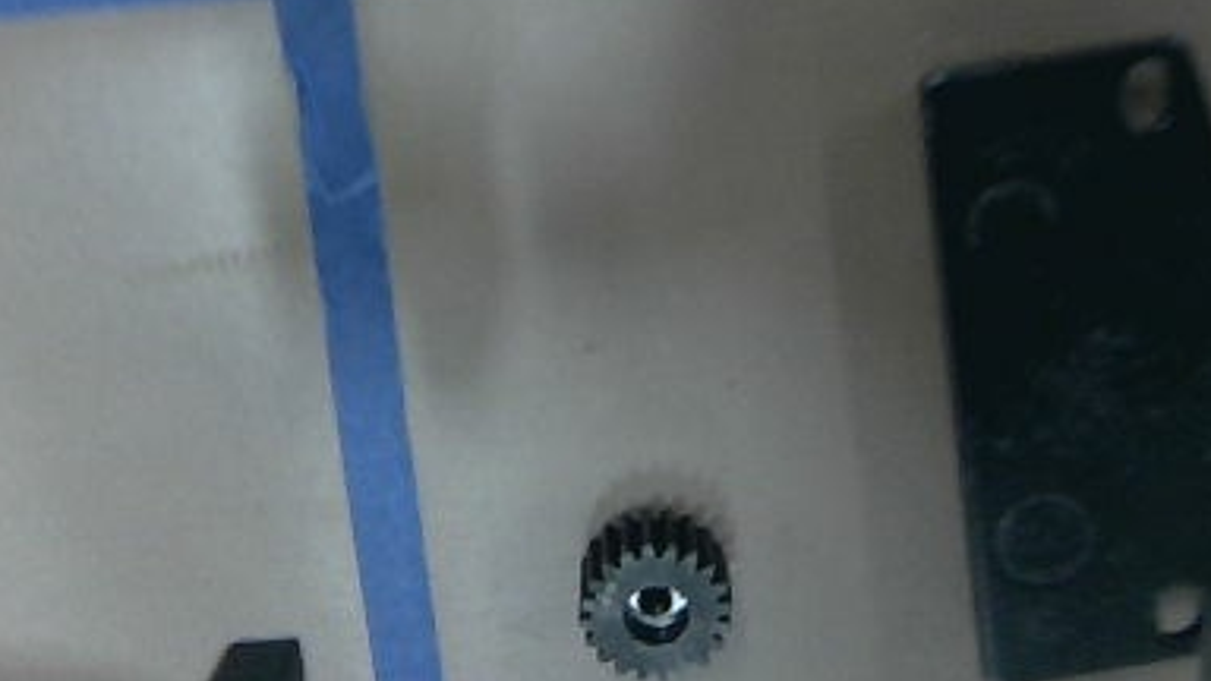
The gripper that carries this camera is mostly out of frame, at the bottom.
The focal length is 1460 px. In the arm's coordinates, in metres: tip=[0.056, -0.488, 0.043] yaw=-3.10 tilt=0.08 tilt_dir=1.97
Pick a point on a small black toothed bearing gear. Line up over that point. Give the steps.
Small black toothed bearing gear: pixel (654, 572)
Going straight down, the gripper lands at: (709, 478)
Offset right in the picture ≈ -0.008 m
Offset up in the picture ≈ -0.011 m
Picture right, in the arm's axes = (cos(yaw), sin(yaw)) = (cos(-3.10), sin(-3.10)) = (-0.999, -0.042)
Picture up, in the arm's axes = (-sin(yaw), cos(yaw)) = (0.042, -0.999)
Move = offset right × picture right + offset up × picture up = -0.008 × (-0.999, -0.042) + (-0.011) × (0.042, -0.999) = (0.008, 0.011) m
Target = tip + move = (0.056, -0.488) + (0.008, 0.011) = (0.064, -0.477) m
Distance to move = √(0.008² + 0.011²) = 0.014 m
Lined up already (within 0.02 m)? 0.014 < 0.02, so yes
